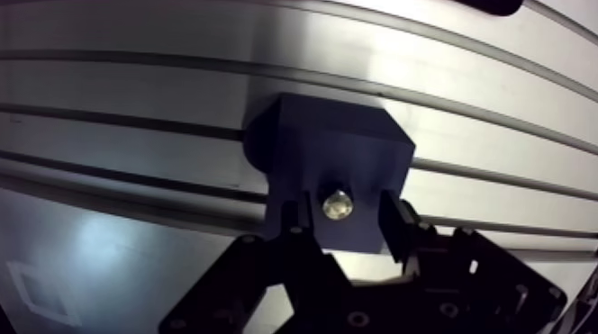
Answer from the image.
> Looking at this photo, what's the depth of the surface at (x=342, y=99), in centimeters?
It's about 23.8 cm away.
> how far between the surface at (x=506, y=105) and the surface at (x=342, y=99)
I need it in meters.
Around 0.136 m, point to point.
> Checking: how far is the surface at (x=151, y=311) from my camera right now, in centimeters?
31.6 cm or so.
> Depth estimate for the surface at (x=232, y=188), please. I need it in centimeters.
I'd say 26.6 cm.
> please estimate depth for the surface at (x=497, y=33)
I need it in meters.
The surface at (x=497, y=33) sits about 0.214 m away.
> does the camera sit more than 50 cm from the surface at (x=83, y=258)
No.
